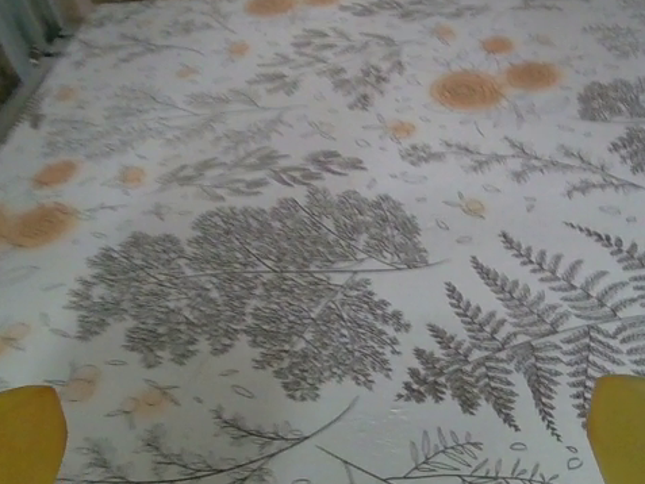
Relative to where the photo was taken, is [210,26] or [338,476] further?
[210,26]

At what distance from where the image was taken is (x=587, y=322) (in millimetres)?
200

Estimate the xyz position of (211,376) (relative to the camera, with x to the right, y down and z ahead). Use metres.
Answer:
(-0.041, 0.050, 0.198)

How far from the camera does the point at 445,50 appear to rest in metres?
0.331

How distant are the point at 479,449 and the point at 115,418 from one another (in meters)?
0.126

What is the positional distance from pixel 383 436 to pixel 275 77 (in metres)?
0.230

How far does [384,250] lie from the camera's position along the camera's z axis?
23.0 cm

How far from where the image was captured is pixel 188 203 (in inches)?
10.21

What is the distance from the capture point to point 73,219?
0.259 metres

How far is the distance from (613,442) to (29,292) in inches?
8.98

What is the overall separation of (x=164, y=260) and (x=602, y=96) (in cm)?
24.8

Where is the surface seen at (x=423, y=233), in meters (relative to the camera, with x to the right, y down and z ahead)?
(0.045, -0.004, 0.235)

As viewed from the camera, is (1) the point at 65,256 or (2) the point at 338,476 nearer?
(2) the point at 338,476

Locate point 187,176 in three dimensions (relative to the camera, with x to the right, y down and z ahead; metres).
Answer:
(-0.071, -0.034, 0.272)

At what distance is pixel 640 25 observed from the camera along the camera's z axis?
0.333 metres

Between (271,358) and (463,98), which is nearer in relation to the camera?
(271,358)

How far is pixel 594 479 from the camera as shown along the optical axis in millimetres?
166

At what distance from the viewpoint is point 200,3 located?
0.407 meters

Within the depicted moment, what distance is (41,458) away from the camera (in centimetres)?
9.0

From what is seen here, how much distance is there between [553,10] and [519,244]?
217mm

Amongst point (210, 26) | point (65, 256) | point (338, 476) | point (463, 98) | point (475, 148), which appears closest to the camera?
point (338, 476)

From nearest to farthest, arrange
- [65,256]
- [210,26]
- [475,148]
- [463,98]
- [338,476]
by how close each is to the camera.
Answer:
[338,476], [65,256], [475,148], [463,98], [210,26]

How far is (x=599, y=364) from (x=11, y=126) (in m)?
0.353
